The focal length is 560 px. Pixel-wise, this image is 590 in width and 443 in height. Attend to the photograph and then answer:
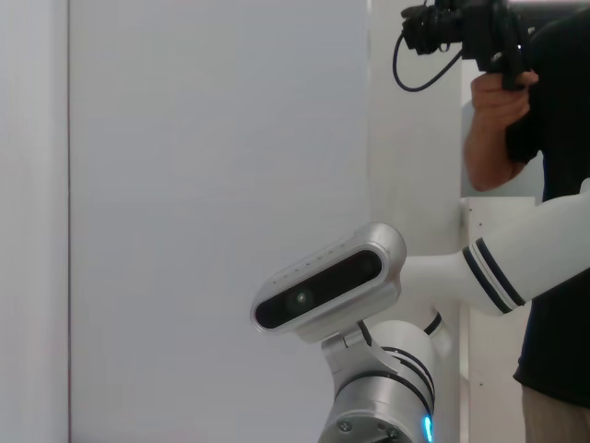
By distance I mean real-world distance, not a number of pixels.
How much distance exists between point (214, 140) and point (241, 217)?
0.340ft

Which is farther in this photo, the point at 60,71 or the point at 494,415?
the point at 494,415

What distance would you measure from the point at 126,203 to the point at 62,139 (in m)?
0.113

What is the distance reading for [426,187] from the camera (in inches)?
60.10

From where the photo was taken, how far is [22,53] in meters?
0.634

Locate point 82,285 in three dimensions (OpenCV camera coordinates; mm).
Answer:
(-268, 80, 734)

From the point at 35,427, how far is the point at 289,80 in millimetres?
514

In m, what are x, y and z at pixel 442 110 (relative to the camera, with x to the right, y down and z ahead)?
(0.407, -0.301, 1.493)

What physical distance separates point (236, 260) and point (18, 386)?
0.923ft

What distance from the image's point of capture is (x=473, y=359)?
1.630 m

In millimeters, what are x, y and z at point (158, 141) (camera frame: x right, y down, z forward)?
(-168, -106, 724)

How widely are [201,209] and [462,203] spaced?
984 mm

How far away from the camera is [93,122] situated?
2.395 ft

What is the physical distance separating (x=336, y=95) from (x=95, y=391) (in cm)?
49.0

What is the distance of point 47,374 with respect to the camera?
2.259 feet

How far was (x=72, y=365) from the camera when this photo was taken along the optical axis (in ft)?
2.415

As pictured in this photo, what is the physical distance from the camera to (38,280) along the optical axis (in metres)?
0.666

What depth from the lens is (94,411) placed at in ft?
2.409

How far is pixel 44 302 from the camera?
2.233 ft

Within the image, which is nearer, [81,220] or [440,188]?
[81,220]
